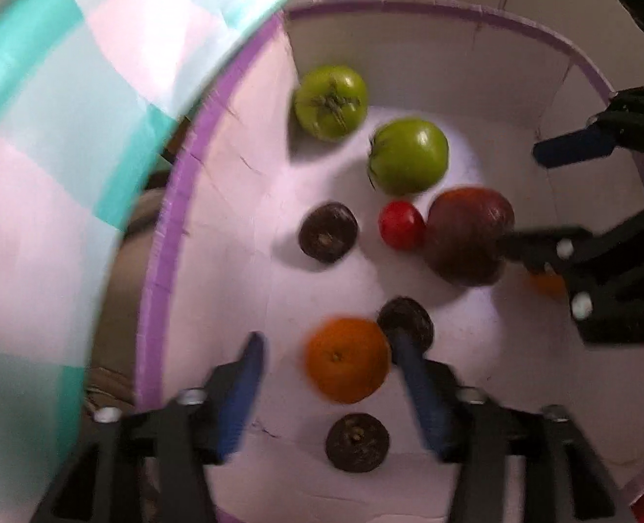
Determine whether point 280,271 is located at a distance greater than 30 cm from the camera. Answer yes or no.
no
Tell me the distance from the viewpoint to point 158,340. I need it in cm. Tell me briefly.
From the viewpoint of this photo, point 158,340 is 10.3 cm away.
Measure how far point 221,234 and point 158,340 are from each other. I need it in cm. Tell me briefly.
As the crow flies, point 221,234 to point 158,340 is 6.8 cm.
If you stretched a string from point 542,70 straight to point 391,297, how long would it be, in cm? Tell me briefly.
Measured in 3D, the distance from point 542,70 to point 391,297 is 23.4 cm.
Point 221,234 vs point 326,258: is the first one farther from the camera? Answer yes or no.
no
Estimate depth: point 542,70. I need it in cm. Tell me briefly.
Point 542,70 lies at roughly 16.3 cm from the camera.
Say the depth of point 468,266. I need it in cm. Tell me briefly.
The depth of point 468,266 is 15.4 cm.
